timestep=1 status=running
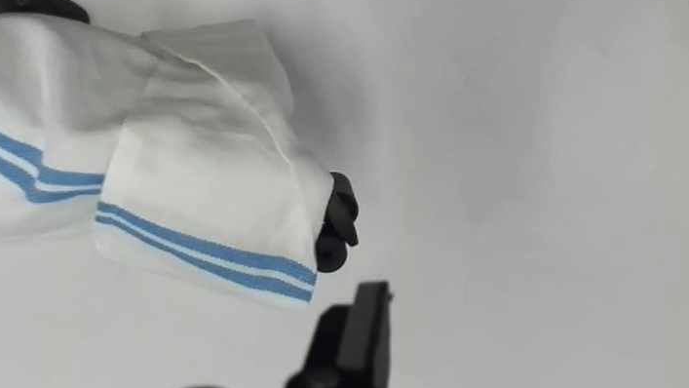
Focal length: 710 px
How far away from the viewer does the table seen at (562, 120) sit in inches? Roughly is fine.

27

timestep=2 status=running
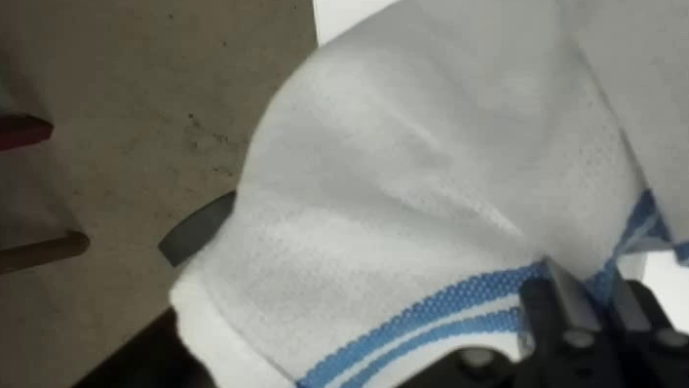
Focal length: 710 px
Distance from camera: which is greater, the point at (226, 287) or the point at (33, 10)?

point at (33, 10)

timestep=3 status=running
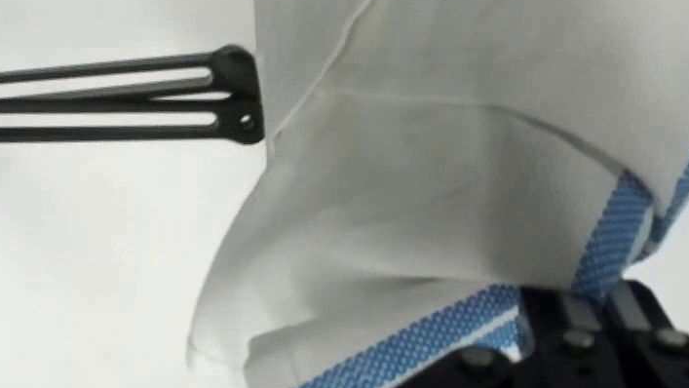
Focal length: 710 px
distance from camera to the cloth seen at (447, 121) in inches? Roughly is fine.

7

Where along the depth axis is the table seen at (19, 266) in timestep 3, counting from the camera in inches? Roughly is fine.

25

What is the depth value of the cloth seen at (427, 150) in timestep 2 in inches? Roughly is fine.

6

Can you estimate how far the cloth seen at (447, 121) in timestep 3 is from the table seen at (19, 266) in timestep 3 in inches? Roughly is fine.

22

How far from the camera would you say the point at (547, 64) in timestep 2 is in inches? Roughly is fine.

6

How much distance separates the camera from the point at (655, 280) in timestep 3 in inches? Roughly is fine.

30

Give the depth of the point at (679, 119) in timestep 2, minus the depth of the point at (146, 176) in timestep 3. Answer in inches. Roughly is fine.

-19

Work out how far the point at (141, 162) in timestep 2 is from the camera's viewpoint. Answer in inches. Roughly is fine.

60

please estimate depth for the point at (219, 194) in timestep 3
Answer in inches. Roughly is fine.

26

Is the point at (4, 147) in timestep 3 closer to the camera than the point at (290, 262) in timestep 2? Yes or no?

No

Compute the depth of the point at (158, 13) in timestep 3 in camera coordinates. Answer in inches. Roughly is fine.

24

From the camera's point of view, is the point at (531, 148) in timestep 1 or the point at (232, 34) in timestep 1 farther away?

point at (531, 148) in timestep 1

